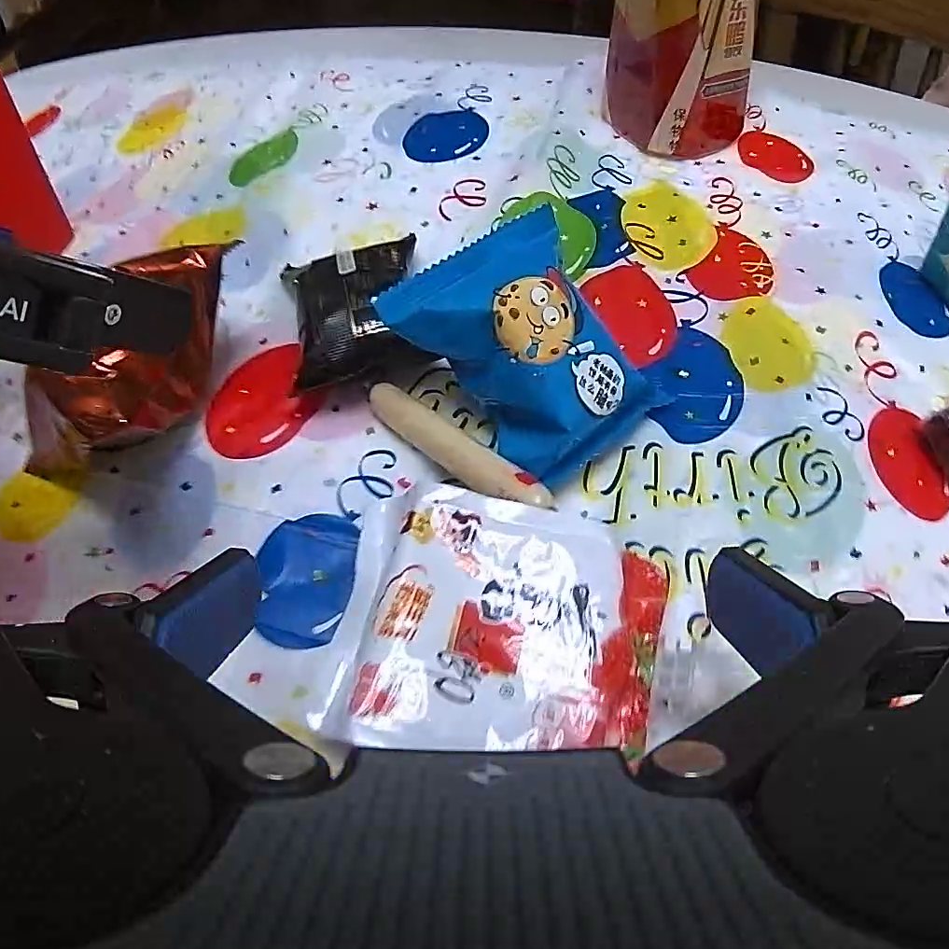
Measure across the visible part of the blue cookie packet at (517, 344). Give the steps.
True size ≈ 7.4 cm
Endpoints: (458, 252), (590, 458)
Size in the image = sqrt((590 - 458)^2 + (458 - 252)^2) = 245 px
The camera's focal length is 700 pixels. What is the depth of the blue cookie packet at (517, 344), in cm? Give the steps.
Distance from the camera = focal length * true size / size in the image = 700 * 7.4 / 245 = 21.1 cm
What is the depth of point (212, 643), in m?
0.102
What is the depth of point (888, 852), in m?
0.039
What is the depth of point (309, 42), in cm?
43.7
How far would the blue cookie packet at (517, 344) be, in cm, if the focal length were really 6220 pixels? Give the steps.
Distance from the camera = focal length * true size / size in the image = 6220 * 7.4 / 245 = 187.9 cm
